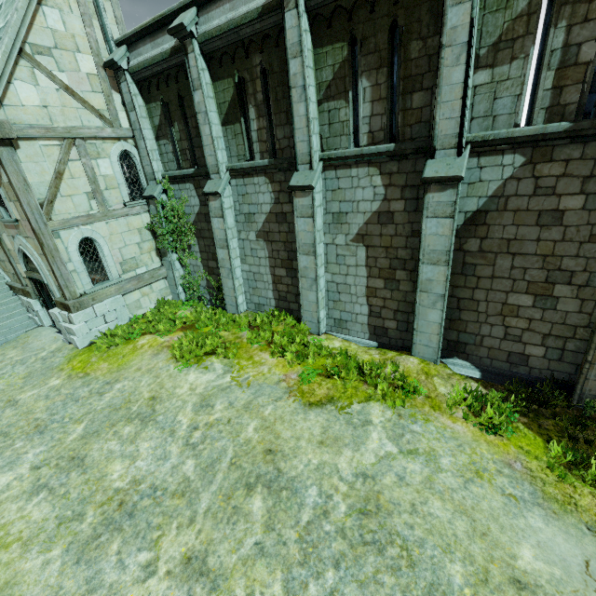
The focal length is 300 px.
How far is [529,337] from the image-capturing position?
7316mm

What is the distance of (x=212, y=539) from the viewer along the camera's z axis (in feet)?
15.9

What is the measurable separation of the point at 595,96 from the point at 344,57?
6695 mm

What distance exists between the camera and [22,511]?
5.90m

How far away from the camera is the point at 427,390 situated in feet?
24.2

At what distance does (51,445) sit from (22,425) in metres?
1.60

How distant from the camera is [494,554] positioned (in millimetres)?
4363

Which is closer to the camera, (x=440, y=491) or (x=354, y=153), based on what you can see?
(x=440, y=491)

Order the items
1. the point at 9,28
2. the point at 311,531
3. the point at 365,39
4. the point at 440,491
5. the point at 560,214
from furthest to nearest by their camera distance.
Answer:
the point at 9,28 > the point at 365,39 > the point at 560,214 > the point at 440,491 > the point at 311,531

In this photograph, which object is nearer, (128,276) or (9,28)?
(9,28)

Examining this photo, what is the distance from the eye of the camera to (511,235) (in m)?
6.85

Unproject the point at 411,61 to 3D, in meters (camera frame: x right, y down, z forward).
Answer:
(2.54, -5.30, 6.69)

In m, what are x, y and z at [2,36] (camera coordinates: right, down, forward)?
(-8.74, -7.72, 8.80)

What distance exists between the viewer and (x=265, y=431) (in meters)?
6.62

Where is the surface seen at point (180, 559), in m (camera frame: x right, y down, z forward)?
(-1.86, 4.12, 4.70)

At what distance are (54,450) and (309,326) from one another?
24.6 ft

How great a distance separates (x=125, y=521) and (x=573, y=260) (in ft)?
34.2

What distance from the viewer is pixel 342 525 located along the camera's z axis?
4.76m

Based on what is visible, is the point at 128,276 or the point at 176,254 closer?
the point at 128,276

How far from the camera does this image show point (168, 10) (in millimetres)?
9070

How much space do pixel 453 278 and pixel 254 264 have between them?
6.77 meters

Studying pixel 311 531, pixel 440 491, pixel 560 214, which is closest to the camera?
pixel 311 531

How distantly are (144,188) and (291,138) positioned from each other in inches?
290
